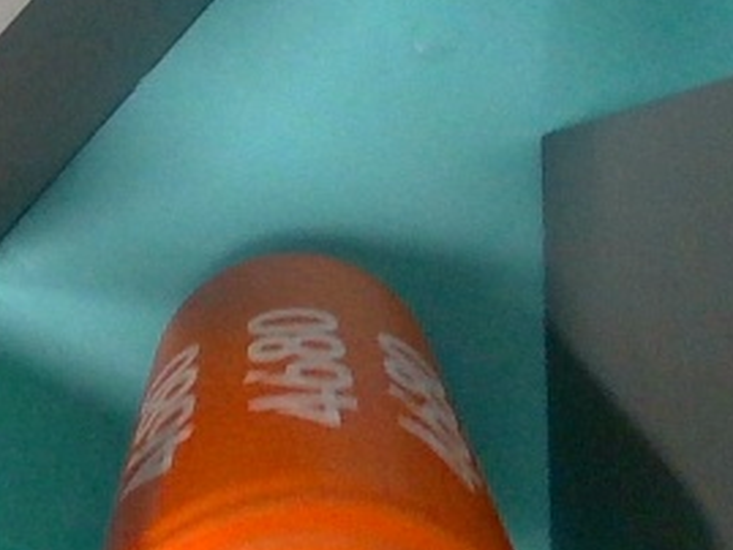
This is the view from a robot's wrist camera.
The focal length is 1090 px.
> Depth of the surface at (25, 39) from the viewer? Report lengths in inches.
4.1
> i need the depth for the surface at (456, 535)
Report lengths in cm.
9.5
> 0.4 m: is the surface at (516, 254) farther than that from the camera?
No
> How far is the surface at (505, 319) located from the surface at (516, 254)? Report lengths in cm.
1.1
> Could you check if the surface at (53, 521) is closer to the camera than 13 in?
Yes
